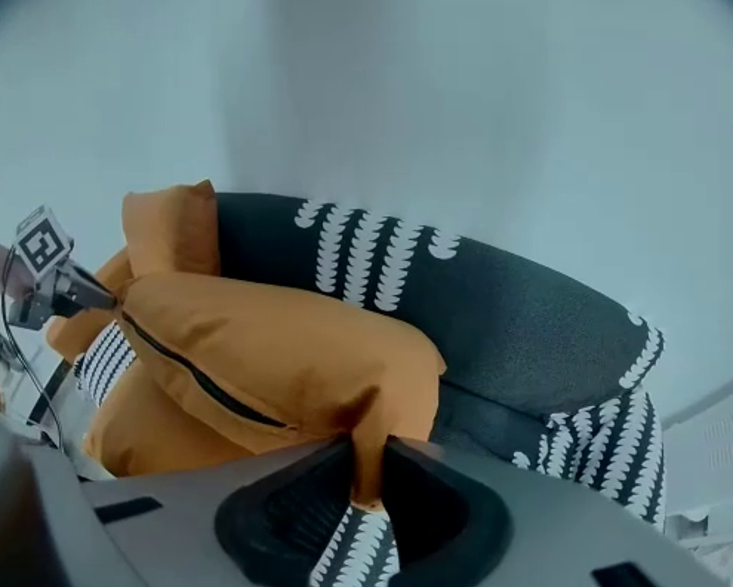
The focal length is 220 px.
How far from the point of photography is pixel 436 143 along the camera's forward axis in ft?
1.01

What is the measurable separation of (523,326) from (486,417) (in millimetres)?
229

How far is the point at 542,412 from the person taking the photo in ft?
1.29

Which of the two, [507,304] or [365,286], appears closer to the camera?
[507,304]

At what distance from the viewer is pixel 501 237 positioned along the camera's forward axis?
353 millimetres

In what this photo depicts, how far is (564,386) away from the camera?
1.123ft

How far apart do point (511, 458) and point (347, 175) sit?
65.7cm

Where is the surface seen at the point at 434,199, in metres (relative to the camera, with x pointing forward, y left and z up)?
(0.366, -0.115, 0.162)

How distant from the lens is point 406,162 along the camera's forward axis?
0.35 meters

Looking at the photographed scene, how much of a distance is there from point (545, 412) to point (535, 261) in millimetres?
351

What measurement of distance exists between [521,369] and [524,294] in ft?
0.52

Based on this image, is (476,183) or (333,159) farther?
(333,159)

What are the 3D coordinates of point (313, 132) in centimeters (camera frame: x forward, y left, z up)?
(36.9, 9.5, 29.6)

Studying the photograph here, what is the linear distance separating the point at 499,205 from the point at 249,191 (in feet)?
1.81

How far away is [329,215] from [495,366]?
1.451 feet

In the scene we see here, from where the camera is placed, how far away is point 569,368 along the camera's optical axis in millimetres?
328

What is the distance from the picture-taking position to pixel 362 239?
1.325 ft

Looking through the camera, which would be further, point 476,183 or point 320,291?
point 320,291

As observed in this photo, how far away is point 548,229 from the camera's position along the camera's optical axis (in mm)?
304

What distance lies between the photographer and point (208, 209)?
1.443ft

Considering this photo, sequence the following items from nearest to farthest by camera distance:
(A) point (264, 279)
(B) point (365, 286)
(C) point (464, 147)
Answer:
(C) point (464, 147) → (B) point (365, 286) → (A) point (264, 279)

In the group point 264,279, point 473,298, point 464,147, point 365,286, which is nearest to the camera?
point 464,147

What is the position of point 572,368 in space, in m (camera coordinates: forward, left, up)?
(0.325, -0.400, -0.130)
